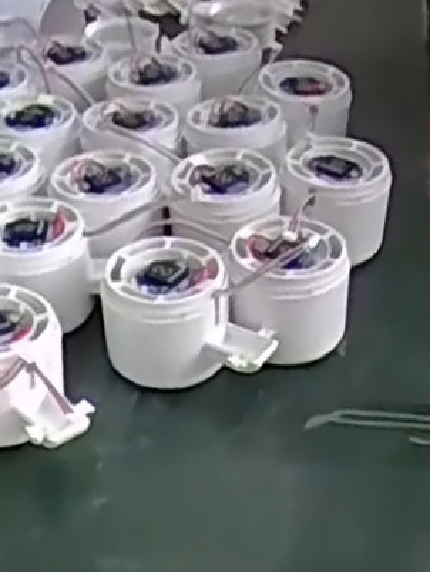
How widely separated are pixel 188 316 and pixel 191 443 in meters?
0.056

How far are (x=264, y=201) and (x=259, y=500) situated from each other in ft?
0.561

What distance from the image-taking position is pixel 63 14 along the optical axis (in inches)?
29.02

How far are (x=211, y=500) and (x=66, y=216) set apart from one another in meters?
0.166

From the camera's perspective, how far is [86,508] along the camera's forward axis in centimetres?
40.6

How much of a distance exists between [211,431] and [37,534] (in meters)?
0.092

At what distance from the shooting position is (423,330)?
502 mm

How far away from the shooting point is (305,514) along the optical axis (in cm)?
39.8

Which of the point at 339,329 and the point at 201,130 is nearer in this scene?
the point at 339,329

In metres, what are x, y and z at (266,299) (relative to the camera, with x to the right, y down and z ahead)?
(0.024, 0.006, 0.455)

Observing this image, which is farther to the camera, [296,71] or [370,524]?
[296,71]

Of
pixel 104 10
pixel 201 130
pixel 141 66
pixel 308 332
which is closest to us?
pixel 308 332

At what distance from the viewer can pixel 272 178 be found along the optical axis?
521 mm

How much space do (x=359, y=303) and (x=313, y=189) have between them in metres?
0.063

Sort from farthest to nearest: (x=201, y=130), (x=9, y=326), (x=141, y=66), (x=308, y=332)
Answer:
(x=141, y=66) → (x=201, y=130) → (x=308, y=332) → (x=9, y=326)

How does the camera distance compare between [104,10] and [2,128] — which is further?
[104,10]

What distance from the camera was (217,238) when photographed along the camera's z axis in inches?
19.46

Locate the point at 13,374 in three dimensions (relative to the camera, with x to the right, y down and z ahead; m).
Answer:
(-0.082, 0.036, 0.404)

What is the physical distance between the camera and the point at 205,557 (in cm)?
38.0

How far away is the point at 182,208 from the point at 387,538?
20.1 centimetres

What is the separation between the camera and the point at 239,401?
1.504ft

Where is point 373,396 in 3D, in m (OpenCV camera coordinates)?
(0.074, 0.051, 0.457)

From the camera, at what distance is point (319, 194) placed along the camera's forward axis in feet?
1.692
